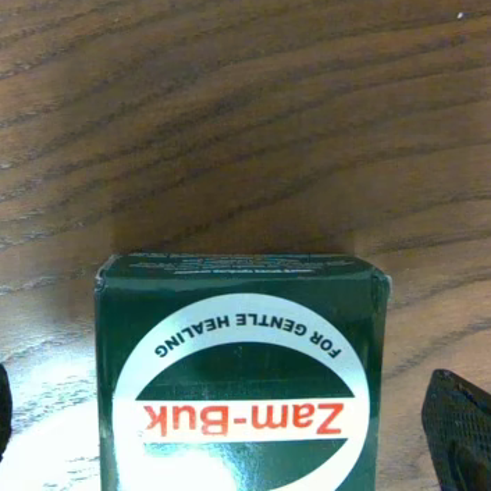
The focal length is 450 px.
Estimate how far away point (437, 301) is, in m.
0.122
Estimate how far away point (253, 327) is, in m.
0.093
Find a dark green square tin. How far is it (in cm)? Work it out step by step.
Location: (239, 337)
Endpoints: (98, 372), (380, 372)
Apparent size = 380 - 98 = 282 px
Real size: about 6.0 cm
Depth = focal length * real size / apparent size = 450 * 6.0 / 282 = 9.6 cm
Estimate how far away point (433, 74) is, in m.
0.113
